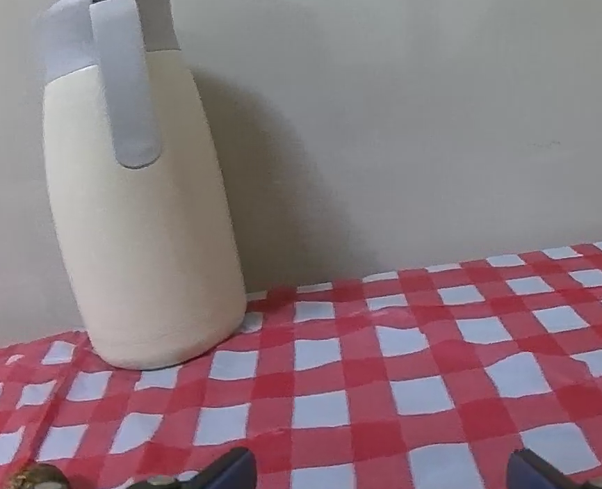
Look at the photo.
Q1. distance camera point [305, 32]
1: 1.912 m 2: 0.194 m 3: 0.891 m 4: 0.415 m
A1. 4

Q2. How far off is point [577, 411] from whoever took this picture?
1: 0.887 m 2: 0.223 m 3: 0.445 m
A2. 2

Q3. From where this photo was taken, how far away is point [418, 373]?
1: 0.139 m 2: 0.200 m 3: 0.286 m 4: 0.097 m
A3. 3

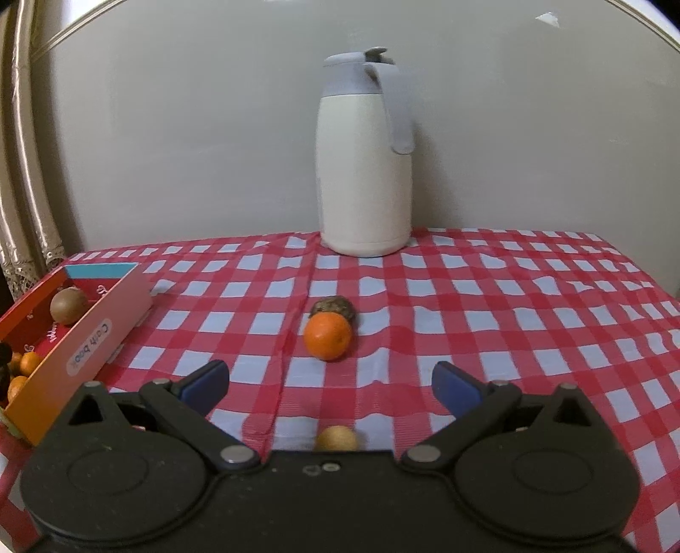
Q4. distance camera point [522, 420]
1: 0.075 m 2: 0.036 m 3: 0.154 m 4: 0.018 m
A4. 1

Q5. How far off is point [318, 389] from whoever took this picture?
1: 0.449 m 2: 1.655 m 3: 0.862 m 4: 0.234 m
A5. 4

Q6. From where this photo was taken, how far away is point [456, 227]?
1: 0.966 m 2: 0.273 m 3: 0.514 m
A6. 3

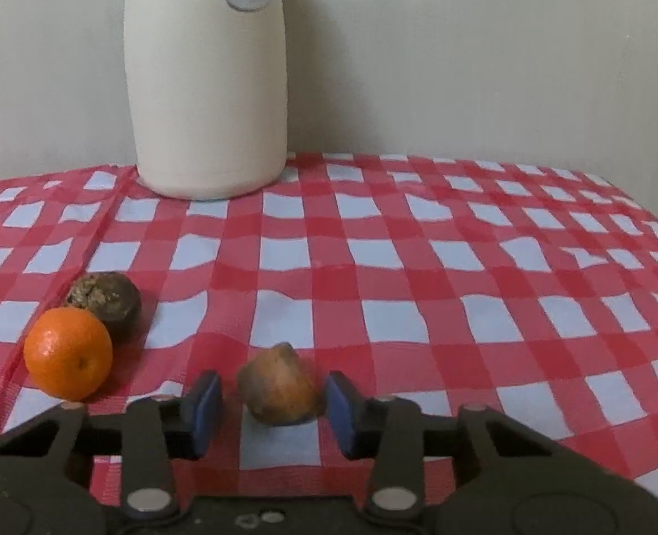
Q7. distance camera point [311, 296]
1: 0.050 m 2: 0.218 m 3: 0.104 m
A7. 2

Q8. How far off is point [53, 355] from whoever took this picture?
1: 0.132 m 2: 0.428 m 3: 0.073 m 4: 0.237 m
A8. 1

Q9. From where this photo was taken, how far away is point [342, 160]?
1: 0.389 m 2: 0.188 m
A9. 1

